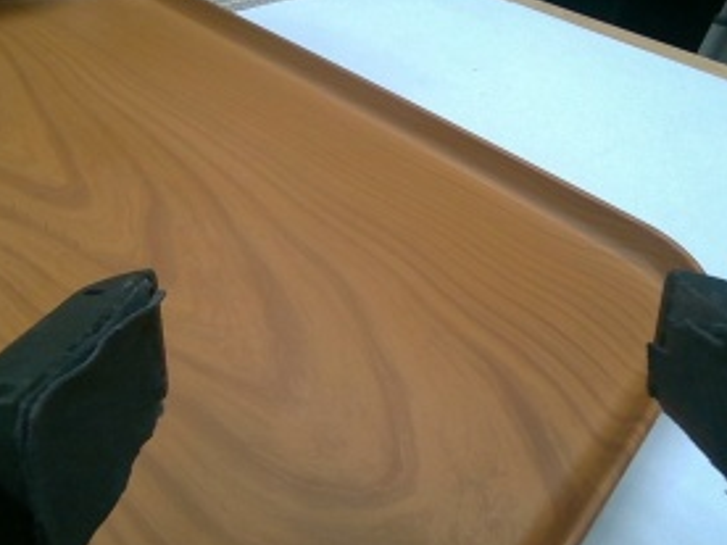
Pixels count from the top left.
Checking: how far is the tray located at (198, 206) from my camera right now in cm? Roughly is fine. Digits only.
=> 20
Tell me if point (657, 425) is farther away than point (625, 322).
=> No
Estimate depth: point (130, 135). (in cm) Roughly is fine. Digits only.
=> 23
Estimate depth: point (251, 243). (in cm) Roughly is fine. Digits only.
=> 19
Determine the distance from point (130, 135) to point (198, 425). (in cm) Roughly is fine. Digits only.
=> 14
How much further from the camera does point (601, 146) appear to be than point (414, 438) in cm? Roughly is fine. Digits only.
=> 14
